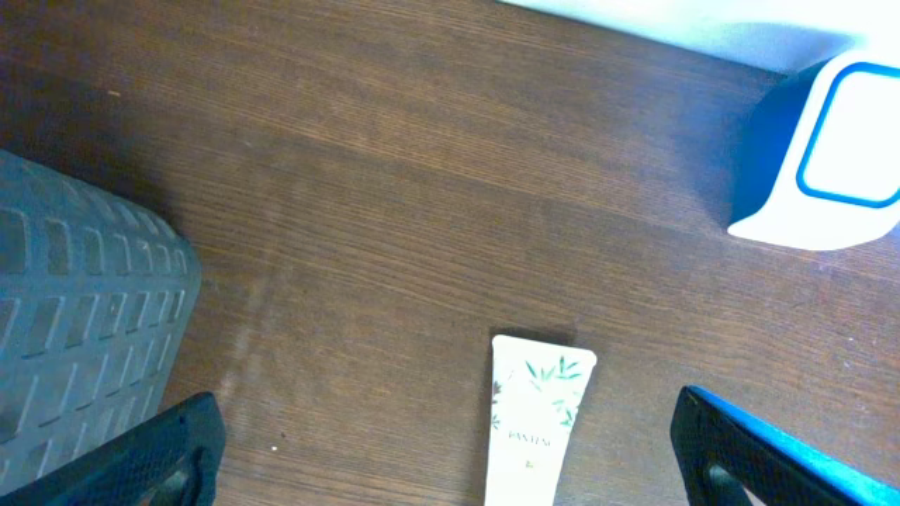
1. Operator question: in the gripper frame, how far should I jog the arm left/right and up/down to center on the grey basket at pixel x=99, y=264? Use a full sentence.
The gripper should go 16.8 cm to the left and 2.7 cm down.
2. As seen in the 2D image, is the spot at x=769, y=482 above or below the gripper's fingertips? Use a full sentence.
In the 2D image, the spot at x=769, y=482 is below the gripper's fingertips.
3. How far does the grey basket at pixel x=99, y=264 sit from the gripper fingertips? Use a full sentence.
The Euclidean distance from the gripper fingertips to the grey basket is 20.8 cm.
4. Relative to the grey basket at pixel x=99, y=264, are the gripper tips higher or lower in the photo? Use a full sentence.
In the photo, the gripper tips appear lower than the grey basket at pixel x=99, y=264.
